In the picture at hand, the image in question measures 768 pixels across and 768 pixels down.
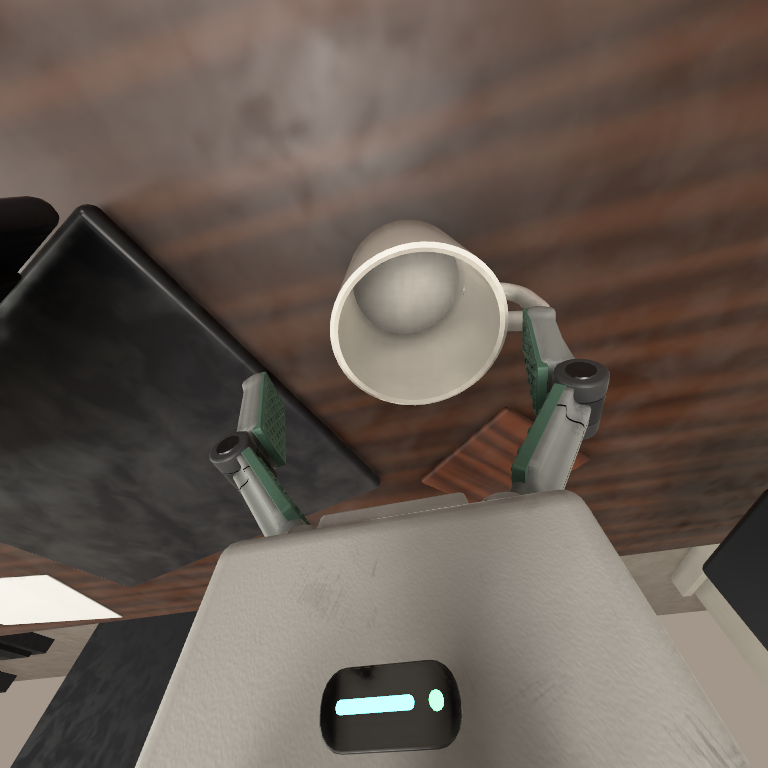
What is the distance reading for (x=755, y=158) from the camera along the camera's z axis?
0.18 meters

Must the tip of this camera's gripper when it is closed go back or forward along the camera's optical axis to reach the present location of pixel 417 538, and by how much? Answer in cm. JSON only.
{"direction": "back", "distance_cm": 10.2}

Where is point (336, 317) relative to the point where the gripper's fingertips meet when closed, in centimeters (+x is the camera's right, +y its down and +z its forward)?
(-2.7, -2.0, -1.4)

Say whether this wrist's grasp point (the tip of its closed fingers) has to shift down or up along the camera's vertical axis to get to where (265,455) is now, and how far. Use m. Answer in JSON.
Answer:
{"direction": "down", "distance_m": 0.043}

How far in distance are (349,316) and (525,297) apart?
0.11 meters

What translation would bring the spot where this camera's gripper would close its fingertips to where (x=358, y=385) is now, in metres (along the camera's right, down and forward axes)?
(-0.019, 0.013, 0.010)

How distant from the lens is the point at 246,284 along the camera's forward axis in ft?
0.73

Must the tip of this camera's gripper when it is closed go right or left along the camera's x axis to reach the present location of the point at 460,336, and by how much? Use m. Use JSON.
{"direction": "right", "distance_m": 0.047}

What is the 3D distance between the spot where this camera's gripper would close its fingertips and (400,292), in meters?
0.09

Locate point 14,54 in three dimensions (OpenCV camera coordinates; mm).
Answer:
(-191, -170, 153)

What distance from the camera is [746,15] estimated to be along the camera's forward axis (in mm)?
150

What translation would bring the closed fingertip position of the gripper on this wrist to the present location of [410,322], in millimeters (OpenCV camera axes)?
(17, -37, 80)

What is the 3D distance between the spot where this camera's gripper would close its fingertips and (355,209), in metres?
0.11

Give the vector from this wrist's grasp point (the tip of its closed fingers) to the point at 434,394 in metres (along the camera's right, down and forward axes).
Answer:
(0.026, 0.018, 0.019)

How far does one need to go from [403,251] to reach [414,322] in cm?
11.2

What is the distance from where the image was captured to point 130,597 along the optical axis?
1.825 feet

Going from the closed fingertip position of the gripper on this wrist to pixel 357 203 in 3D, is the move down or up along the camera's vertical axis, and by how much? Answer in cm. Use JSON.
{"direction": "up", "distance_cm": 10.6}

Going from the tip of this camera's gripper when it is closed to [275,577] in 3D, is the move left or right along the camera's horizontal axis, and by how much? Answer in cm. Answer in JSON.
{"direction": "left", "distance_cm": 2.5}

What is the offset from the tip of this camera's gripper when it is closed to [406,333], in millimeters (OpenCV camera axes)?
(14, -29, 85)
